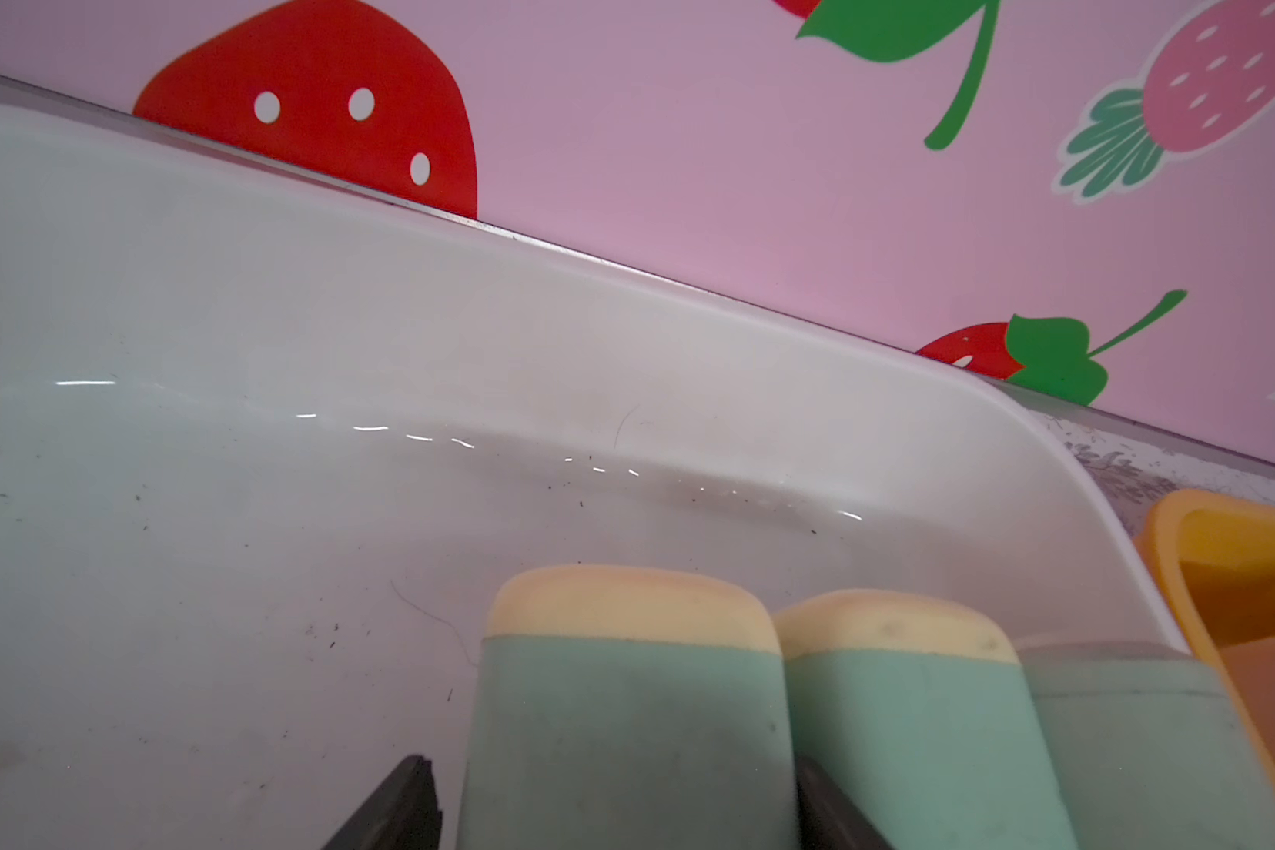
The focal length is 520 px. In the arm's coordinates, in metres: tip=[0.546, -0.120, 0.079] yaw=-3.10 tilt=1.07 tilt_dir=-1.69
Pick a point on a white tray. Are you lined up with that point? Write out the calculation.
White tray: pixel (146, 723)
Spot straight below the gripper: (552, 794)
Gap right in the image ≈ -0.103 m
Gap up in the image ≈ 0.012 m
Image right, in the arm's axes = (cos(yaw), sin(yaw)) = (cos(-3.10), sin(-3.10)) = (-0.999, -0.042)
Image up, in the arm's axes = (-sin(yaw), cos(yaw)) = (0.042, -0.999)
Move = gap right · image right + gap up · image up = -0.103 · (-0.999, -0.042) + 0.012 · (0.042, -0.999) = (0.103, -0.008) m
New position = tip + move = (0.546, -0.120) + (0.103, -0.008) = (0.649, -0.128) m
Length of the move = √(0.103² + (-0.008)²) = 0.103 m
Lined up (within 0.02 m)? 0.103 ≥ 0.02, so no
